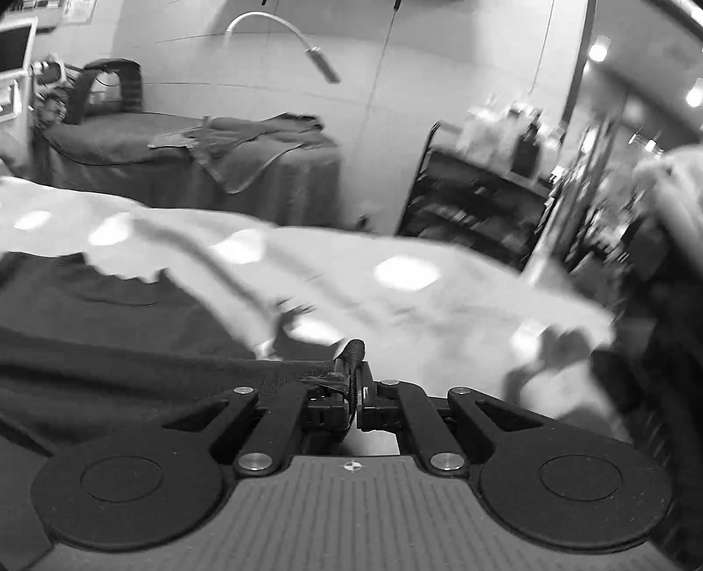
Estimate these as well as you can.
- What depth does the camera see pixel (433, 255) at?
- Depth: 0.380 m.
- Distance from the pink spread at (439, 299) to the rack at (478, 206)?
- Just about 0.508 m.
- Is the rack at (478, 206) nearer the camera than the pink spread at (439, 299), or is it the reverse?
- The pink spread, it seems.
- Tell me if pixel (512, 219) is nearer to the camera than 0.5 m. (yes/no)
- no
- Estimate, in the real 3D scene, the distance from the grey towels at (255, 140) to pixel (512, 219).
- It's about 0.662 m.
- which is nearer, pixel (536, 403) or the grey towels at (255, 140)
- That's pixel (536, 403).
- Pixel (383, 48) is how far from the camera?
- Close to 1.010 m.
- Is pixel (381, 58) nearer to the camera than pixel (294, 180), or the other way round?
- Pixel (294, 180) is closest.
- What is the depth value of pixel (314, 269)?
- That's 0.314 m.
